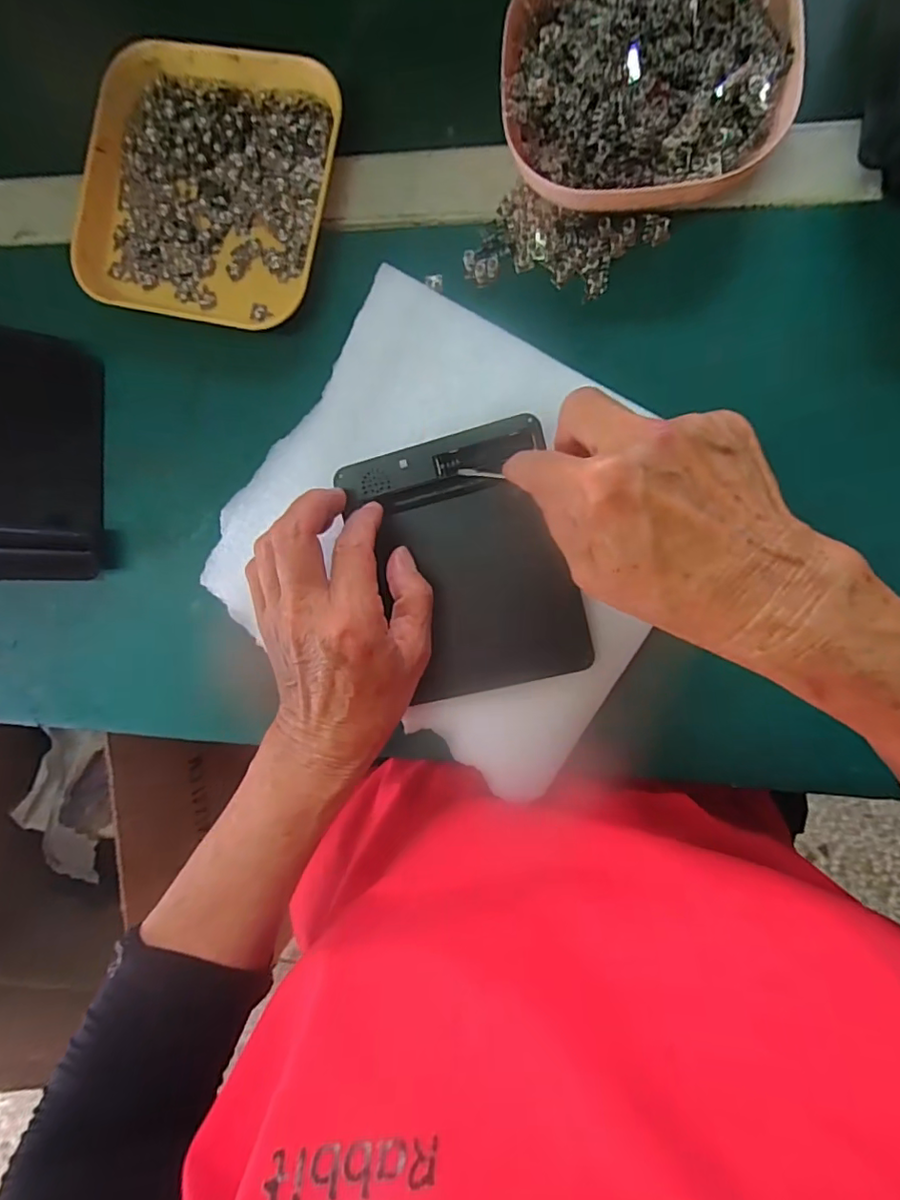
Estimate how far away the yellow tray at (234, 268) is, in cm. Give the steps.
Opposite edges: (230, 47), (180, 319)
Real span ~ 15.8 cm
Apparent span = sqrt((230 - 180)**2 + (319 - 47)**2) = 277 px
Focal length ~ 560 px
Distance = focal length * real span / apparent span = 560 * 15.8 / 277 = 31.9 cm
